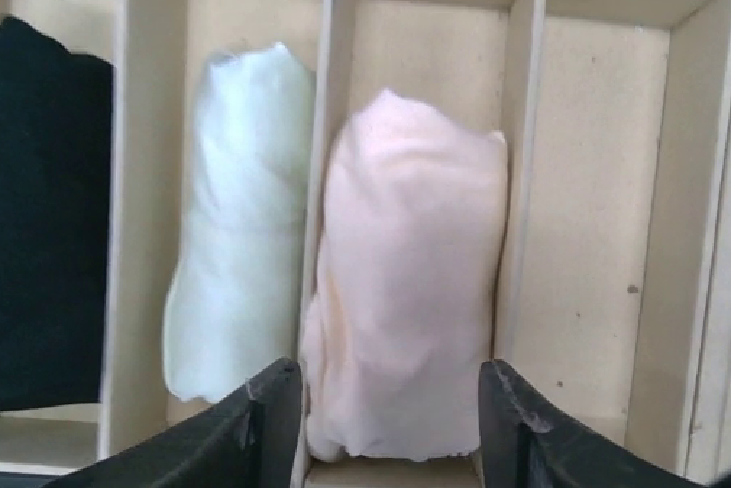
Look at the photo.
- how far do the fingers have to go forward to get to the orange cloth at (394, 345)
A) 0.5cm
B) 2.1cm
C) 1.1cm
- B
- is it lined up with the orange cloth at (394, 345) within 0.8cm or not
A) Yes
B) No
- B
